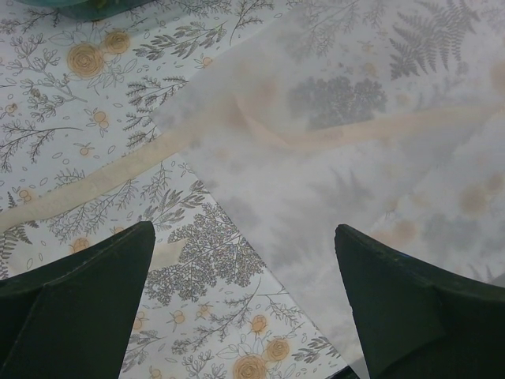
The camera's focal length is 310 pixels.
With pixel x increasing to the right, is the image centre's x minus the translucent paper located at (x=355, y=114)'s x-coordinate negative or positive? negative
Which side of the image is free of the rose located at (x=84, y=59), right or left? right
